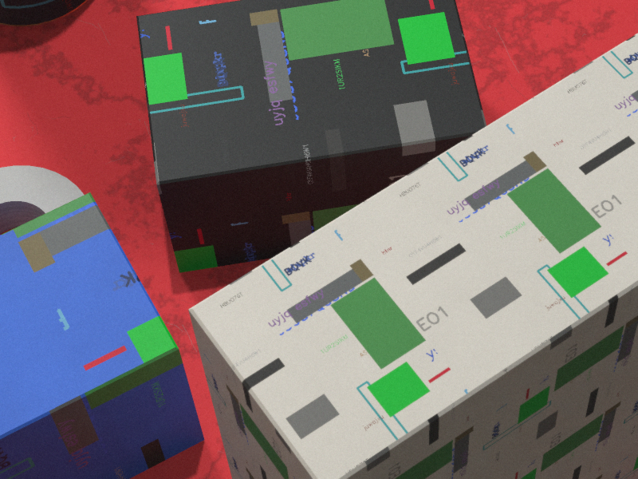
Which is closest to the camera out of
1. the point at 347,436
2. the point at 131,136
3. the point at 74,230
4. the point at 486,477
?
the point at 347,436

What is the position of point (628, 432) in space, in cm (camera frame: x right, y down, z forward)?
(9.3, 5.8, 49.1)

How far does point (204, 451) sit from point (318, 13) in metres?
0.17

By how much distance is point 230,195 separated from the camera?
590 mm

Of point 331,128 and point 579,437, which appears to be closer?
point 579,437

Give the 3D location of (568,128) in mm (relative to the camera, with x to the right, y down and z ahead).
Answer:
(64, -29, 421)

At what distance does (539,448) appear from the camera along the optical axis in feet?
1.47

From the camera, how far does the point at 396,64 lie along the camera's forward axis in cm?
59.7

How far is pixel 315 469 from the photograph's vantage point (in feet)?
1.24

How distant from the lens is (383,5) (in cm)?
61.1

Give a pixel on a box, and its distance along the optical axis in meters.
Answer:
[295, 114], 0.588 meters

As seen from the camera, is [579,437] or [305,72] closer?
[579,437]

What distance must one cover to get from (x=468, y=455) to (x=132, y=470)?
0.20 m

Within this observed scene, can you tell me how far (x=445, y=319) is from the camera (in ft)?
1.30

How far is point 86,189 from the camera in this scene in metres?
0.65

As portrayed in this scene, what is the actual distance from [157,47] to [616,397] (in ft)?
0.78

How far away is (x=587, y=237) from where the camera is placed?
0.41 metres

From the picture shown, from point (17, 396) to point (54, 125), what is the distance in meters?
0.17
